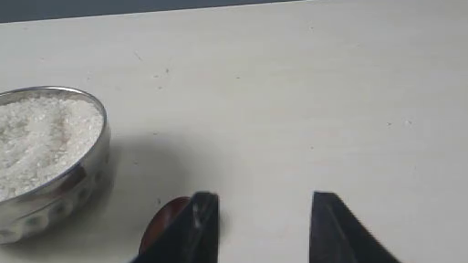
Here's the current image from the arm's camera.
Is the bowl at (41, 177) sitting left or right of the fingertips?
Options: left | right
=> left
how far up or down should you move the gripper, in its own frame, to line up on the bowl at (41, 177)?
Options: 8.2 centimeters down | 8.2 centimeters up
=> 8.2 centimeters down
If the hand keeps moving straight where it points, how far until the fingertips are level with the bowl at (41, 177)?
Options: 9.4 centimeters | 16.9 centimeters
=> 16.9 centimeters
